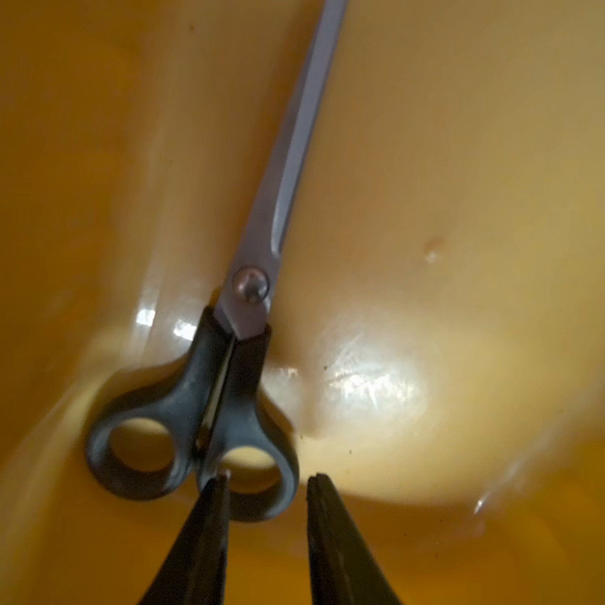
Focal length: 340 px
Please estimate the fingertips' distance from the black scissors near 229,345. My estimate: 4.2 centimeters.
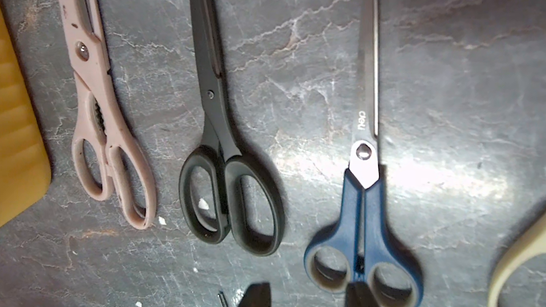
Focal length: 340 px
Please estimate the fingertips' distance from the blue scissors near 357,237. My estimate: 9.3 centimeters.
